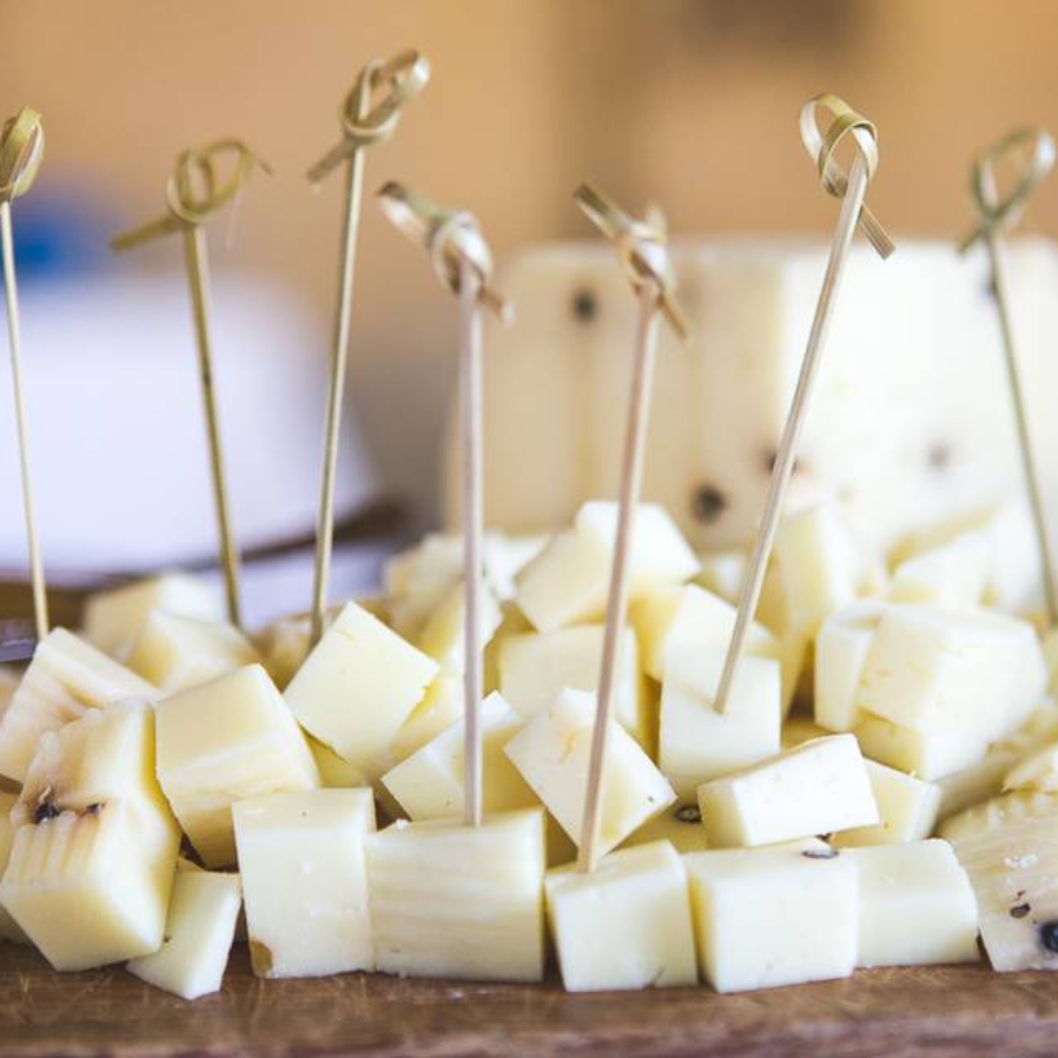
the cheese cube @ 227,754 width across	2.2 centimeters
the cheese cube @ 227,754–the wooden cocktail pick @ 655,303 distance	8.2 centimeters
